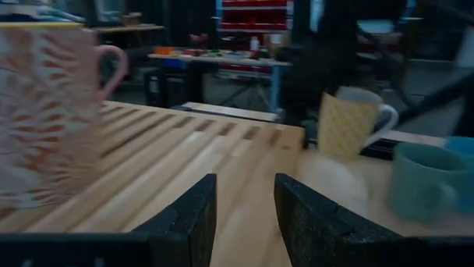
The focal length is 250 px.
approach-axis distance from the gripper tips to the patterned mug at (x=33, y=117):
3 centimetres.
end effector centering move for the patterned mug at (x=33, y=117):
Left: 11 centimetres, up: 2 centimetres.
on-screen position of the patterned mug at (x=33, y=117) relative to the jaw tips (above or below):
Above.
